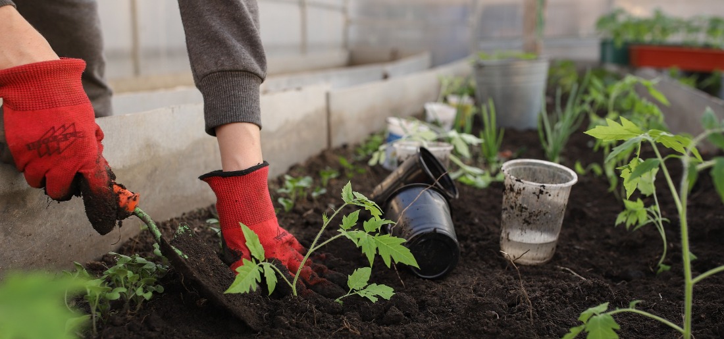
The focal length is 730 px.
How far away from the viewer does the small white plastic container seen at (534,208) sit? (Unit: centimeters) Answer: About 82.2 cm
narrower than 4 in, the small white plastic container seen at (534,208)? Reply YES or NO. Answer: YES
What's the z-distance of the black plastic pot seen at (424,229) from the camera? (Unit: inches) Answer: About 30.5 in
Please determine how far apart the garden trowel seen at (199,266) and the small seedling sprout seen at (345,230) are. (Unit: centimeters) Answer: About 14.0 cm
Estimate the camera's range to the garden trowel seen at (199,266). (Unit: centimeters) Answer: About 67.4 cm
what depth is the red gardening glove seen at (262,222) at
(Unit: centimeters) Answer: About 74.9 cm
